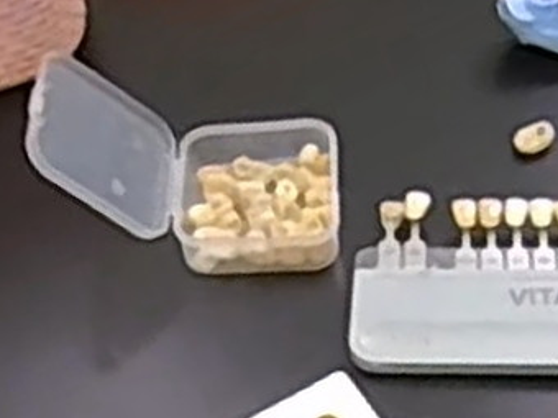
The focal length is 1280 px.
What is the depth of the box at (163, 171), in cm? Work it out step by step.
Opposite edges: (23, 137), (339, 215)
Actual size ≈ 10.7 cm
Size in the image = √((339 - 23)² + (215 - 137)²) = 325 px
Distance = focal length · actual size / size in the image = 1280 · 10.7 / 325 = 42.1 cm
